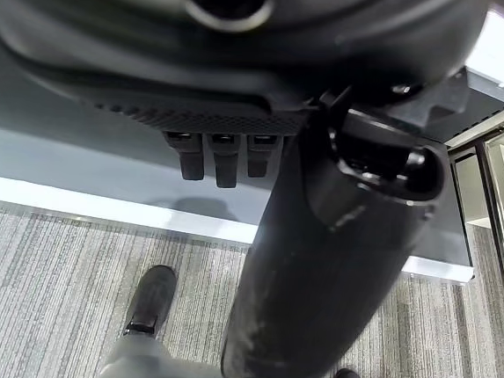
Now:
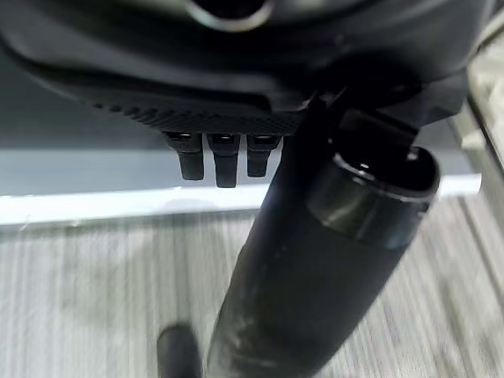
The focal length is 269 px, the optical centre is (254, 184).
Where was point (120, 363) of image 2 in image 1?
[51, 350]
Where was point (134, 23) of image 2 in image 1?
on the gripper
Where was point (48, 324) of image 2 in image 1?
[2, 293]
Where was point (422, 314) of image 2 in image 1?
out of view
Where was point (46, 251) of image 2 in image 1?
[23, 226]
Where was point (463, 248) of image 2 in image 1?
[440, 338]
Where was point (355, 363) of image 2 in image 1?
out of view
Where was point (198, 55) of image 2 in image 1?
on the gripper
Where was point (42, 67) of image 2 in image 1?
on the gripper
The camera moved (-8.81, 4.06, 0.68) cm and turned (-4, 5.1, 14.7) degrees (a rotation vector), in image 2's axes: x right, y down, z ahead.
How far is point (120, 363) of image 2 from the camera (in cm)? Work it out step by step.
Same point in image 1: (51, 350)
Lens distortion: small
Without the rotation = (51, 350) rotated by (4, -5.1, -14.7) degrees = (71, 384)
Shift in x = 71 - 120 = -49 px
Pixels from centre = 71 - 254 = -183 px
Depth = (focal length × move right - pixels from centre × move ahead) / shift = (269 × (-8.81) - (-183) × 0.68) / (-49) = (-2369.89 - (-124.44)) / (-49) = -2245.45 / (-49) = 45.8 cm
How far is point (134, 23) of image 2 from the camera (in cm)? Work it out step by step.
Same point in image 1: it moves with the camera, so can't triangulate
Depth by eye ≈ 4.6 cm
